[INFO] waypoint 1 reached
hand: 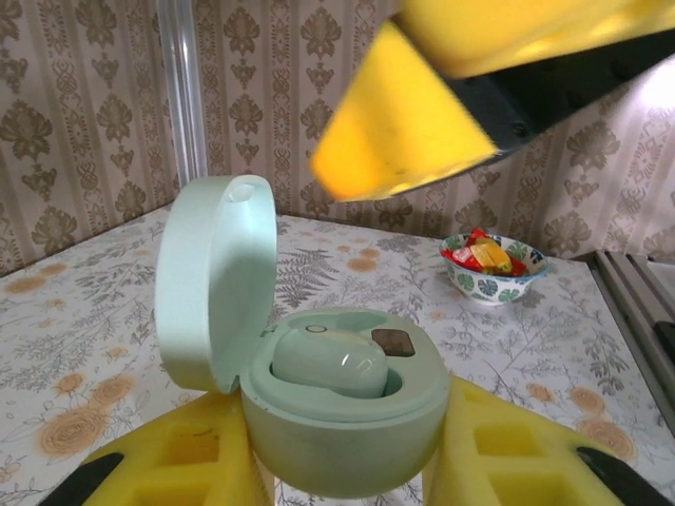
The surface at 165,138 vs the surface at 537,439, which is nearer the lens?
The surface at 537,439
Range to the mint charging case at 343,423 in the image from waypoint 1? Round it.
0.06 m
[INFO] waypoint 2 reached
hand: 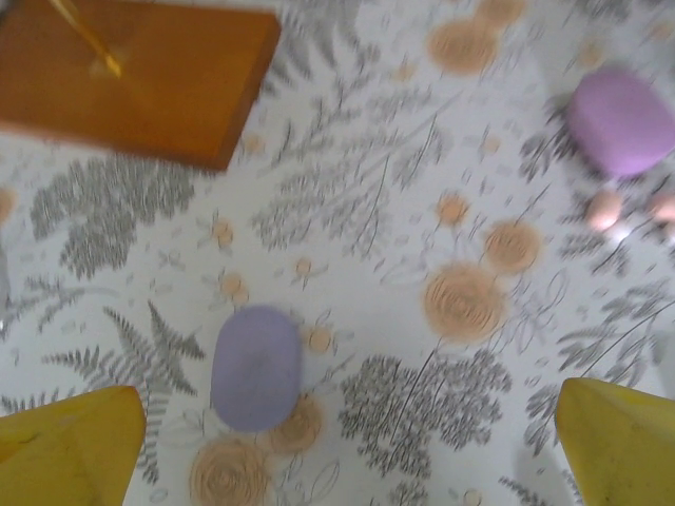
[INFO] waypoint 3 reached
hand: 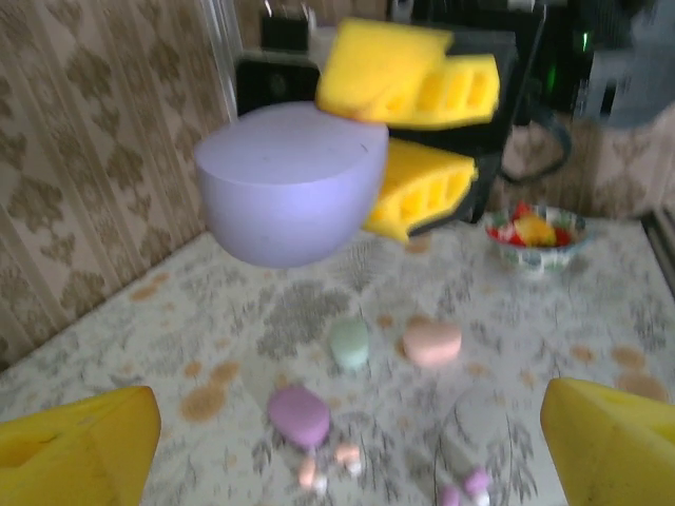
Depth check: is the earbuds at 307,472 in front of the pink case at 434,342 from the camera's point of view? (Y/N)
Y
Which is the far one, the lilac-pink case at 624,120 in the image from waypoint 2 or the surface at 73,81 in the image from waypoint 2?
The surface at 73,81 in the image from waypoint 2
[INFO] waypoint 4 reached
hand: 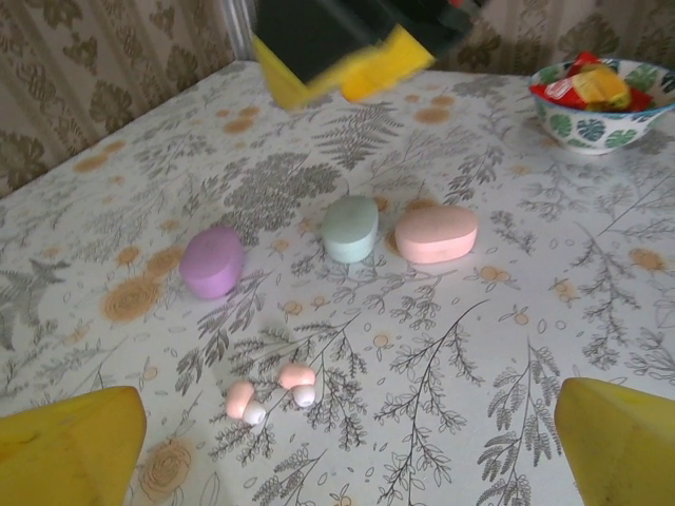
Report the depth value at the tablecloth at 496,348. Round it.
0.25 m
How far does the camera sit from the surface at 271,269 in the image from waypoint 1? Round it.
0.11 m
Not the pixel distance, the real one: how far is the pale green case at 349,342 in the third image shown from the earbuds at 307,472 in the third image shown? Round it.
0.13 m
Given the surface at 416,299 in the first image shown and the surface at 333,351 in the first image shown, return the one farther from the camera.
The surface at 416,299 in the first image shown
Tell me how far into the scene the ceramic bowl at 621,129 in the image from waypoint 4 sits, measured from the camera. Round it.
0.33 m
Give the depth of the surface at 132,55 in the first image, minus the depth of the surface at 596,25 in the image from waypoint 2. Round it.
0.38 m
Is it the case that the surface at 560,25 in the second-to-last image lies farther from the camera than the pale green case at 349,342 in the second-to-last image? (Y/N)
N
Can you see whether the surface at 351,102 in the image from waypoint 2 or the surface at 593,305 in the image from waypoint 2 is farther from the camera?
The surface at 351,102 in the image from waypoint 2
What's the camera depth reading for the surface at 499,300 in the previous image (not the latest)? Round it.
0.49 m
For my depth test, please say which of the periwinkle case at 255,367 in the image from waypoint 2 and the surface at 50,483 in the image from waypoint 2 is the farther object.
The periwinkle case at 255,367 in the image from waypoint 2
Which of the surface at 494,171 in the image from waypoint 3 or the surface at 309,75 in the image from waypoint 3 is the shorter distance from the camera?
The surface at 494,171 in the image from waypoint 3
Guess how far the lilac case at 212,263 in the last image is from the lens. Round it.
0.29 m
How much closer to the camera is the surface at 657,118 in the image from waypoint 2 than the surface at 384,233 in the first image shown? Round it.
0.46 m
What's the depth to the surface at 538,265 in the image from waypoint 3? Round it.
0.49 m
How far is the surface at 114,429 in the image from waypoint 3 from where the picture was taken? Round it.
0.08 m
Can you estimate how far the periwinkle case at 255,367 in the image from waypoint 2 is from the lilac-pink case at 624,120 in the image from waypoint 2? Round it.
0.22 m
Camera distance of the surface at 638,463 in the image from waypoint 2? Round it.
0.07 m
